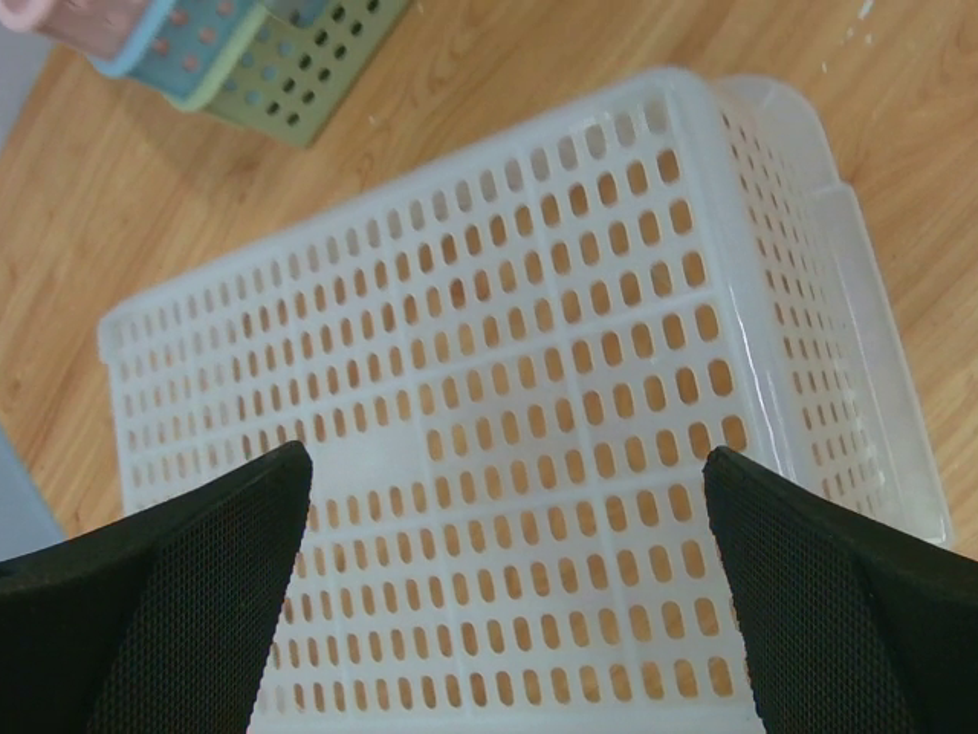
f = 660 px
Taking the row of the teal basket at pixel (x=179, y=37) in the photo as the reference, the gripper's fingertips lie below it.
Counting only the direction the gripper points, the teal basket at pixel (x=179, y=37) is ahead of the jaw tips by 20.4 centimeters.
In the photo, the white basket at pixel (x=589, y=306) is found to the right of the gripper.
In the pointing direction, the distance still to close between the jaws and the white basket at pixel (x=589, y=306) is 6.2 centimeters.
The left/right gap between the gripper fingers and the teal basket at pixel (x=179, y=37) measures 14.3 centimeters to the left.
